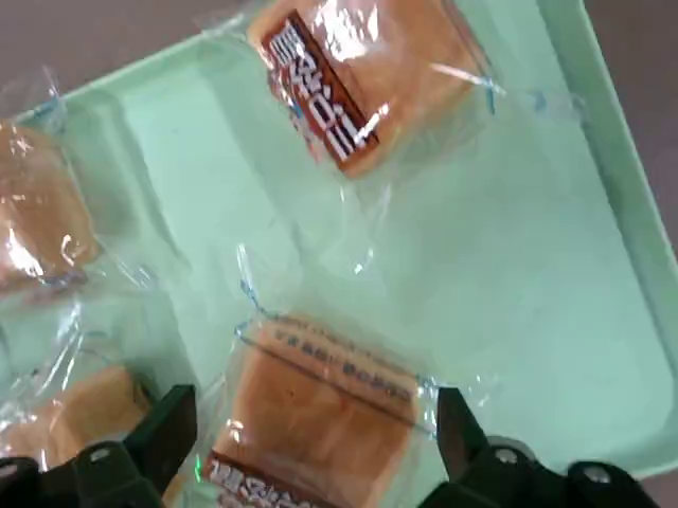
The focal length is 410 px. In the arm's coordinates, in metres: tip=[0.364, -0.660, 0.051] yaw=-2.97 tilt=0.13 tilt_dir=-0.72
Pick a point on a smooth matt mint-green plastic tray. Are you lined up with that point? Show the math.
Smooth matt mint-green plastic tray: at (542, 258)
Going straight down, the gripper lands at: (319, 392)
Error right in the image ≈ 0.099 m
Error up in the image ≈ 0.050 m
Image right, in the arm's axes = (cos(yaw), sin(yaw)) = (cos(-2.97), sin(-2.97)) = (-0.985, -0.171)
Image up, in the arm's axes = (-sin(yaw), cos(yaw)) = (0.171, -0.985)
Move = error right · image right + error up · image up = 0.099 · (-0.985, -0.171) + 0.050 · (0.171, -0.985) = (-0.089, -0.066) m
Target = tip + move = (0.364, -0.660) + (-0.089, -0.066) = (0.275, -0.726) m
Distance to move = √((-0.089)² + (-0.066)²) = 0.111 m
Lined up (within 0.02 m)? 0.111 ≥ 0.02, so no
